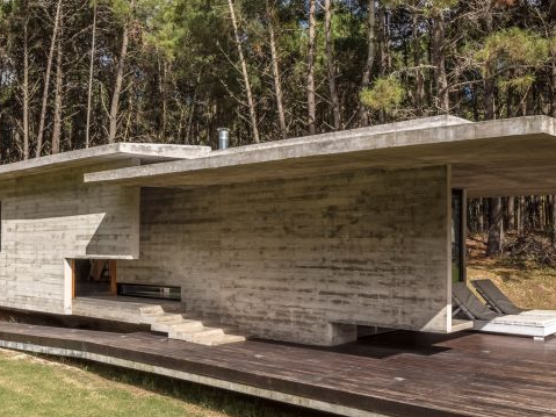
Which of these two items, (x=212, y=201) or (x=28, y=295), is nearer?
(x=212, y=201)

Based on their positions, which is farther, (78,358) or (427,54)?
(427,54)

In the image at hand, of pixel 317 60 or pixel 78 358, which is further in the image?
pixel 317 60

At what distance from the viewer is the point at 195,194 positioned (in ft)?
29.9

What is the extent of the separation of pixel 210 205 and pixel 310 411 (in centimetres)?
351

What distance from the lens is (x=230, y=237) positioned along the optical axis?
8.67m

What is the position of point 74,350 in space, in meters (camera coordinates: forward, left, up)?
(8.30, 2.95, -2.05)

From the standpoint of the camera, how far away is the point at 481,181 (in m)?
8.34

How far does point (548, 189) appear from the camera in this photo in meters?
9.58

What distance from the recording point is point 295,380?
5.73m

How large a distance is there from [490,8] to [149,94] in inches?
660

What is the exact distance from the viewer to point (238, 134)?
29645 millimetres

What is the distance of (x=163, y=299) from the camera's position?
9705 millimetres

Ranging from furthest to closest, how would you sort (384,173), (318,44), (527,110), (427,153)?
1. (527,110)
2. (318,44)
3. (384,173)
4. (427,153)

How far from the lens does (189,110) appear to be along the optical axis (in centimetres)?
2831

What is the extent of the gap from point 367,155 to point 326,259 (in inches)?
91.3

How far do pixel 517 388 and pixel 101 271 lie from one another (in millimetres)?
8685

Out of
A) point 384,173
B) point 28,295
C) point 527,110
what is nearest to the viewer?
point 384,173

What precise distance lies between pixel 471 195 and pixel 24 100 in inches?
662

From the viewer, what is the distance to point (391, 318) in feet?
23.2

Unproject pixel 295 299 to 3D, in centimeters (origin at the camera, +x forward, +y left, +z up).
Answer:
(796, -24, -125)

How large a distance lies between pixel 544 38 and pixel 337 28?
8035 millimetres

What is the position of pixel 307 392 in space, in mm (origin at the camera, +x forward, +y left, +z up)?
(5580, -279, -1776)
